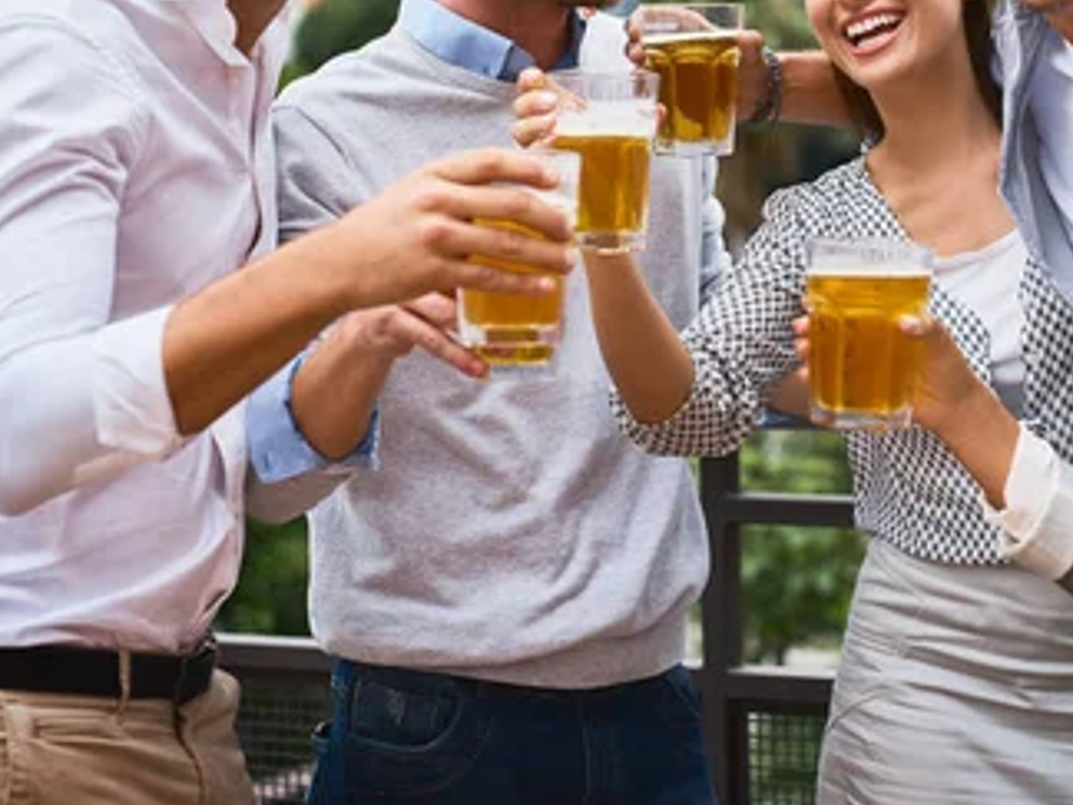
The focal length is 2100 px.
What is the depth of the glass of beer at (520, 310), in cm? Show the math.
Edge pixels: (534, 157), (514, 368)
Real size ≈ 19.3 cm
Size in the image = √((534 - 514)² + (368 - 157)²) = 212 px
Depth = focal length · real size / size in the image = 2100 · 19.3 / 212 = 191.2 cm
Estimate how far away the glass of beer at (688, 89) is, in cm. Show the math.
Edge pixels: (688, 2), (688, 155)
Real size ≈ 17.0 cm
Size in the image = 155 - 2 = 153 px
Depth = focal length · real size / size in the image = 2100 · 17.0 / 153 = 233.3 cm
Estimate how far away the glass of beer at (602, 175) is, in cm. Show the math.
Edge pixels: (603, 71), (606, 251)
Real size ≈ 17.2 cm
Size in the image = √((606 - 603)² + (251 - 71)²) = 180 px
Depth = focal length · real size / size in the image = 2100 · 17.2 / 180 = 200.7 cm
